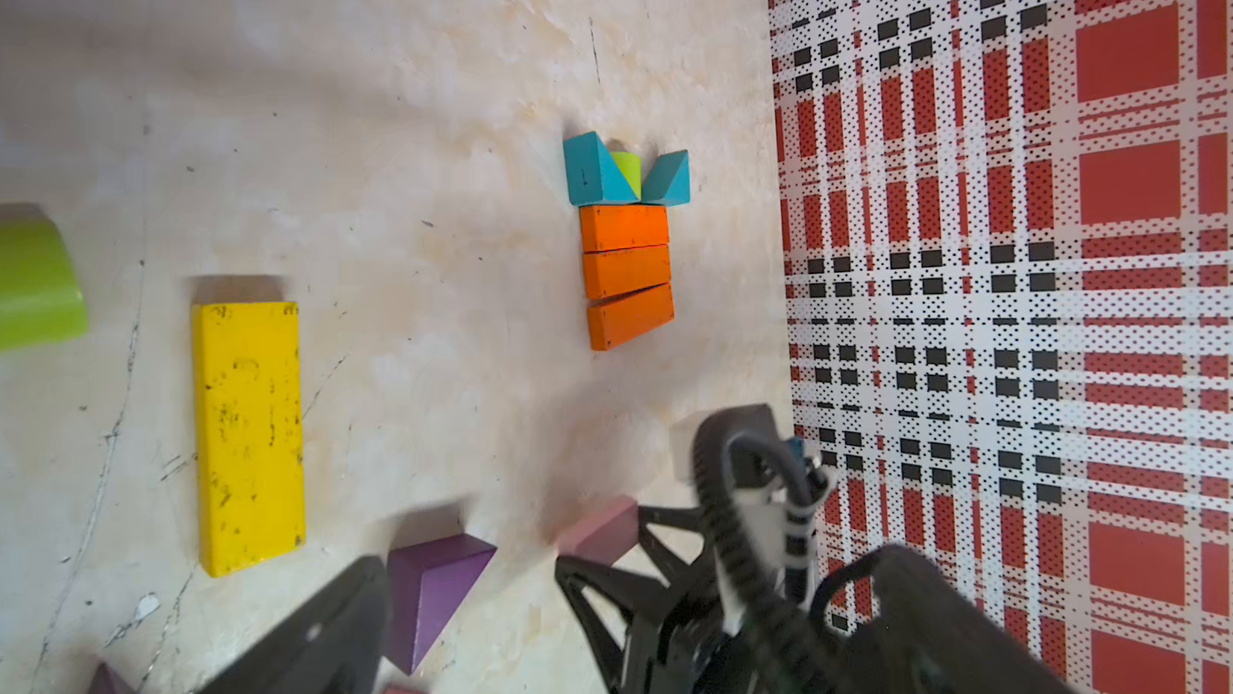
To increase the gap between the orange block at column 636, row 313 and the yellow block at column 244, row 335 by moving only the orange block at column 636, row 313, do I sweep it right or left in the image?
right
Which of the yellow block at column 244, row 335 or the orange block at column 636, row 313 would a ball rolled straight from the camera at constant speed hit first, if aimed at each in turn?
the yellow block
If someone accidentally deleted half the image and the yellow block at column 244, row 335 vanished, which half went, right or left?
left
